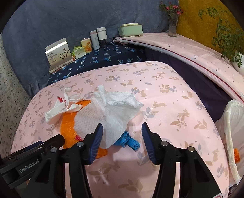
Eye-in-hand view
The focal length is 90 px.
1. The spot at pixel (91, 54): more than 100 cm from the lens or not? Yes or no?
No
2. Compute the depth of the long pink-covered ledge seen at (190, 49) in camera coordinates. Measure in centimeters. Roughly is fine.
38
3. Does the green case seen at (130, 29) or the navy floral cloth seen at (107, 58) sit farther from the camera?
green case
